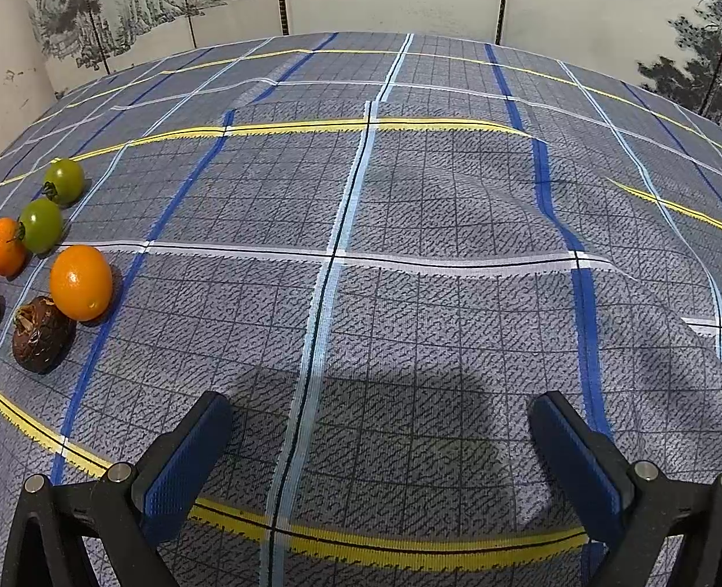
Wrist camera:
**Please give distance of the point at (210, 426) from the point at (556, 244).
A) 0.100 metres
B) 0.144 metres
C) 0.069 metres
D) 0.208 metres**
B)

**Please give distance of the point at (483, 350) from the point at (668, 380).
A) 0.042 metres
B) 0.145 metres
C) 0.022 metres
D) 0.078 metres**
D)

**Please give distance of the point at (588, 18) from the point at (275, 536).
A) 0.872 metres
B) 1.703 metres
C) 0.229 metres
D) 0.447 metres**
A)

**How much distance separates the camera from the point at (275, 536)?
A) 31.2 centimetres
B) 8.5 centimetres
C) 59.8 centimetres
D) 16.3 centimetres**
B)

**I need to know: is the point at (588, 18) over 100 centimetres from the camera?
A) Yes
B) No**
B)

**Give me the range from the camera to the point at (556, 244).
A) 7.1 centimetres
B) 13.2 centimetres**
B)

